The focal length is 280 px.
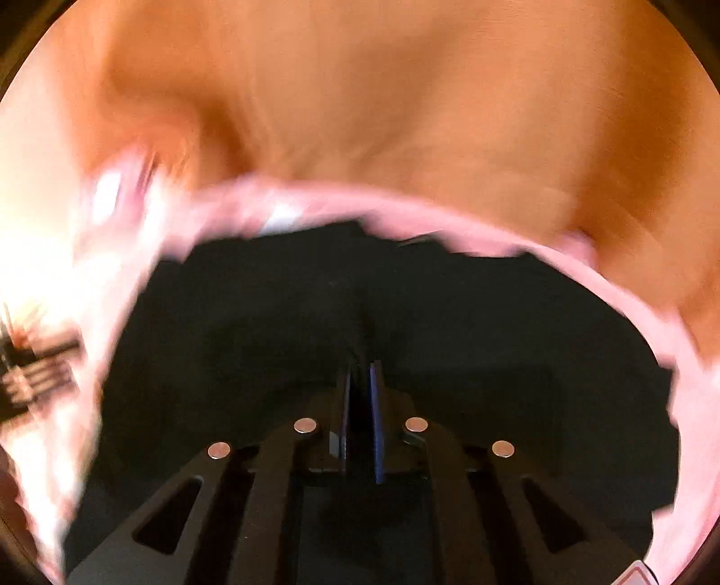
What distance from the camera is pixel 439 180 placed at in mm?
227

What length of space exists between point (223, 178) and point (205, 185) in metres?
0.024

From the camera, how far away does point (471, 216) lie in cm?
23.7

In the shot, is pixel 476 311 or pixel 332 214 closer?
pixel 476 311

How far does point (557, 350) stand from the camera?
0.529ft

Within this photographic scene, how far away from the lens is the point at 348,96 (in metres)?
0.168

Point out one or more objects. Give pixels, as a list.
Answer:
- black garment (314, 315)

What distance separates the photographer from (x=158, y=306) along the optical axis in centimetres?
18.7

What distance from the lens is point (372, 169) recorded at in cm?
23.3

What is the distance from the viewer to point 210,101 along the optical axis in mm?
211

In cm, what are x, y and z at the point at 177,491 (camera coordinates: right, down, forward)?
(-4.7, 4.9, 4.8)

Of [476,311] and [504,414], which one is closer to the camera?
[504,414]

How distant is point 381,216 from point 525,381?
0.187 metres

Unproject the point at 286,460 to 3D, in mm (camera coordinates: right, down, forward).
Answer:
(-19, 42, 63)

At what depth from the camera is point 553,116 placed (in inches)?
5.08

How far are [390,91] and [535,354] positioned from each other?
21.8 cm

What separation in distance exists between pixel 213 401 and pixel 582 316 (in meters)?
0.281

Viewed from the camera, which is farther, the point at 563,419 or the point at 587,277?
the point at 587,277
